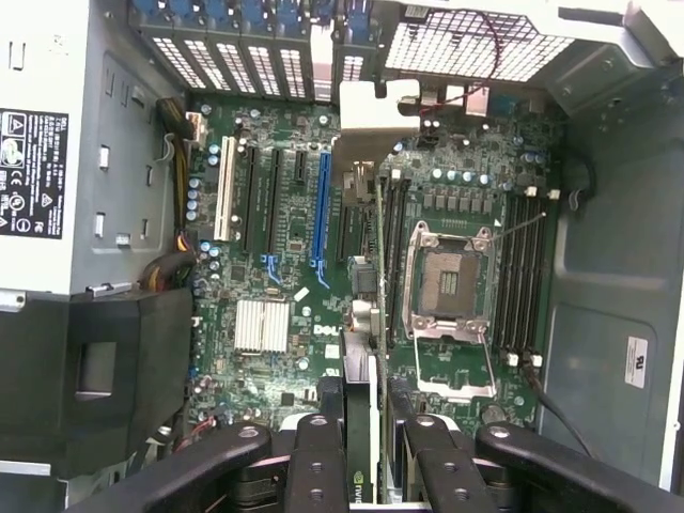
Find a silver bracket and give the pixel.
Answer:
(374,112)

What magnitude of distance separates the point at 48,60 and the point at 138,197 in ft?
0.31

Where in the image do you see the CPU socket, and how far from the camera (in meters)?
(449, 282), 0.365 meters

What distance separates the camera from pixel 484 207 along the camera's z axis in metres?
0.36

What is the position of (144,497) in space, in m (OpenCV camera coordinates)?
(-0.036, 0.043, 0.076)

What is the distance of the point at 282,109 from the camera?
1.177 ft

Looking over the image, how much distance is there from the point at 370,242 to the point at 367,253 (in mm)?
11

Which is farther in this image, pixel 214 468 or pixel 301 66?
pixel 301 66

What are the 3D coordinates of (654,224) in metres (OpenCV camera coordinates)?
(0.192, -0.023, 0.255)

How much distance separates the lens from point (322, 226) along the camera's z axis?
0.36 metres

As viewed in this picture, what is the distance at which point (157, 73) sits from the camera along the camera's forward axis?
29.6cm

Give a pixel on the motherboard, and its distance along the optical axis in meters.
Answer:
(279, 268), 0.362 meters

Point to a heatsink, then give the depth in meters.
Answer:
(262, 326), 0.358 meters

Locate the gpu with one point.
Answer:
(376, 322)

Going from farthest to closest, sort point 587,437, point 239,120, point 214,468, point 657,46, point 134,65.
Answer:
1. point 239,120
2. point 587,437
3. point 134,65
4. point 657,46
5. point 214,468

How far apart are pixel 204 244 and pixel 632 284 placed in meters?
0.32

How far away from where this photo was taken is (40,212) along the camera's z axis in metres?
0.21

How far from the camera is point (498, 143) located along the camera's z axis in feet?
1.20

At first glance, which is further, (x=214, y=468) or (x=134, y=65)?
(x=134, y=65)

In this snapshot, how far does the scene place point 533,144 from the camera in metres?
0.37

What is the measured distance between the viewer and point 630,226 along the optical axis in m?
0.28

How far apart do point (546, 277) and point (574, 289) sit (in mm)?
33
